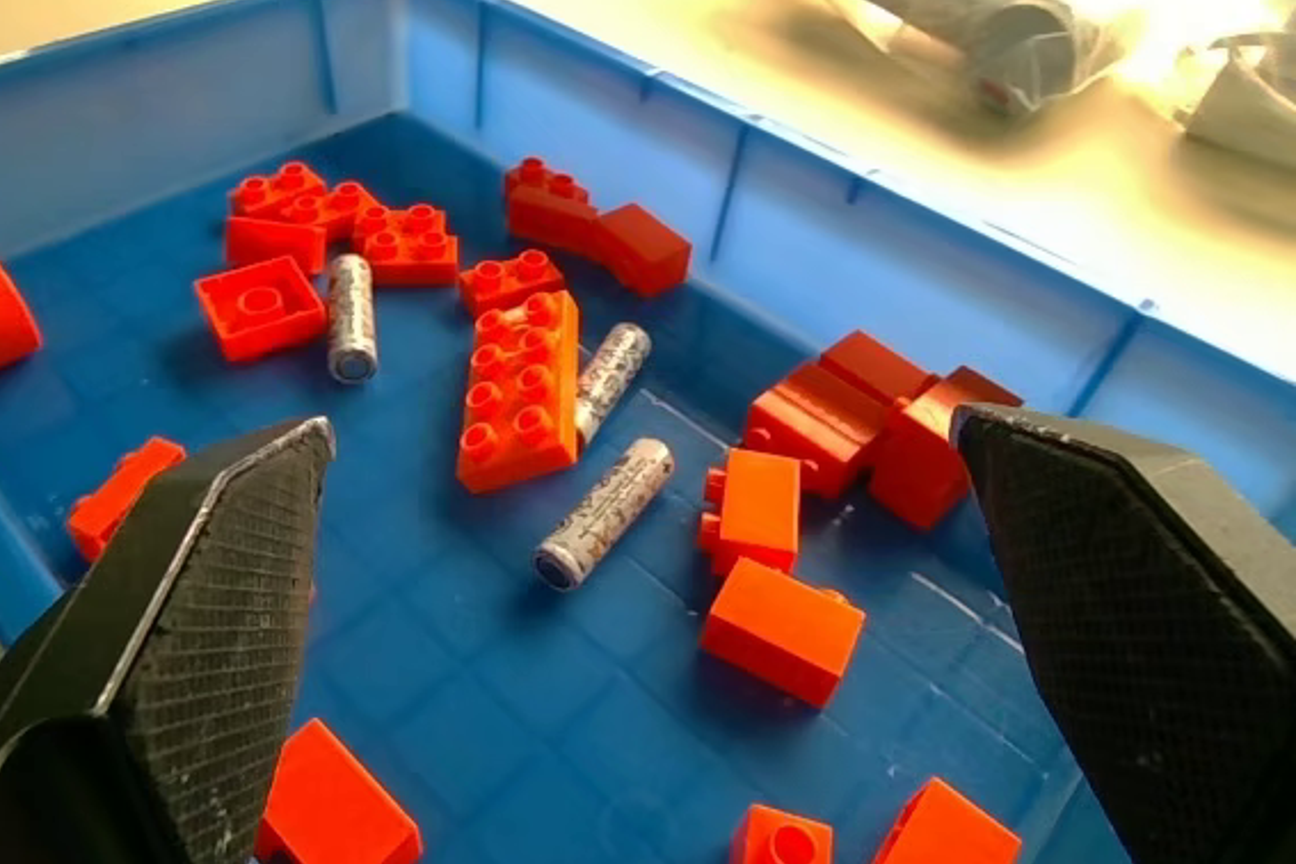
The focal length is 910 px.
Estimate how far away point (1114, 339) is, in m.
0.216
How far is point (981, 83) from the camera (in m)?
0.397
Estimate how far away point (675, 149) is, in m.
0.281
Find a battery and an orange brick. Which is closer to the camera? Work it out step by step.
Battery: pixel (597, 522), depth ~ 21.5 cm
Orange brick: pixel (780, 629), depth ~ 19.2 cm
Compare the depths: 19.2 < 21.5
Closer: orange brick
